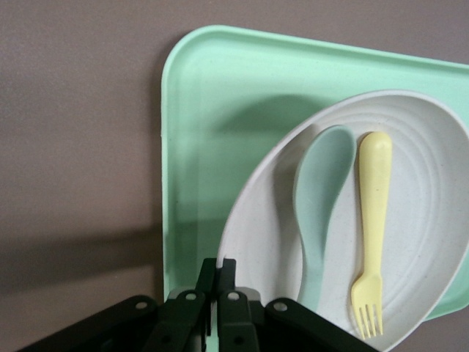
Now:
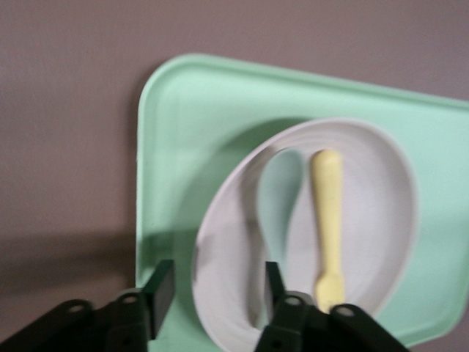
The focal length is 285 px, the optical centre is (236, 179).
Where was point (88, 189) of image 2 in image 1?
[113, 169]
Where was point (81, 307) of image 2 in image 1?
on the gripper
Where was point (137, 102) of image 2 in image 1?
[160, 77]
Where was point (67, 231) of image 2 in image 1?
[94, 211]
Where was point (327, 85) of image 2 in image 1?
[350, 55]
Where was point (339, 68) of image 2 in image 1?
[362, 37]
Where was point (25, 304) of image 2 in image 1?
[59, 283]
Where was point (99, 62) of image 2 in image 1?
[118, 37]
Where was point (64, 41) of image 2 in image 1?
[82, 16]
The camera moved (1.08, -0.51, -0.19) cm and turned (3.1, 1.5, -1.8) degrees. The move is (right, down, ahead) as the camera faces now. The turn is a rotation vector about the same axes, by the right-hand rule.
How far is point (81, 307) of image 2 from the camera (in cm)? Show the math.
Match in image 1: it moves with the camera, so can't triangulate
Estimated depth ≈ 10.8 cm
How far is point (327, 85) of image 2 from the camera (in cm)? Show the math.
Match in image 1: (350, 55)
Lens distortion: small
Corrected for the turn = (350, 55) rotated by (-3.1, -1.5, 1.8) degrees = (343, 77)
Disparity in x = 343 - 327 = 16 px
Pixels from centre = 343 - 236 = 107 px
Depth = (focal length * move right - pixels from centre * move ahead) / disparity = (285 * 1.08 - 107 * (-0.19)) / 16 = (307.8 - (-20.33)) / 16 = 328.13 / 16 = 20.5 cm
